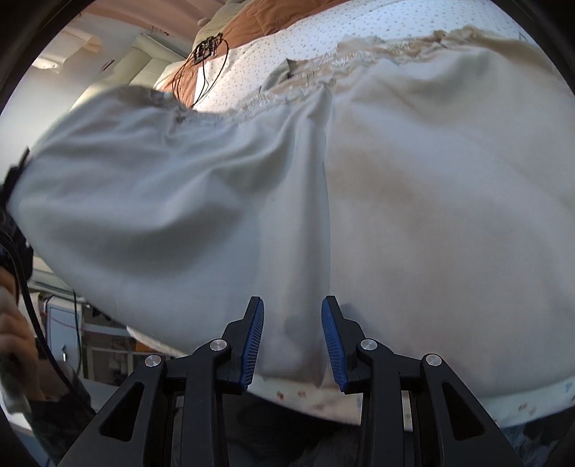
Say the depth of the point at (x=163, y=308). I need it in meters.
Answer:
Close to 0.138 m.
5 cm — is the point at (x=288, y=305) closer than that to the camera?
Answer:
No
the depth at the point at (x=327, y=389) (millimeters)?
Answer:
Depth: 112 mm.
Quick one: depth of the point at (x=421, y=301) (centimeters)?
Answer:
9.1 cm from the camera.
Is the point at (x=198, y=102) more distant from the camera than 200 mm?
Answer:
Yes
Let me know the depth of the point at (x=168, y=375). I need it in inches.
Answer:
The depth is 2.4 in.
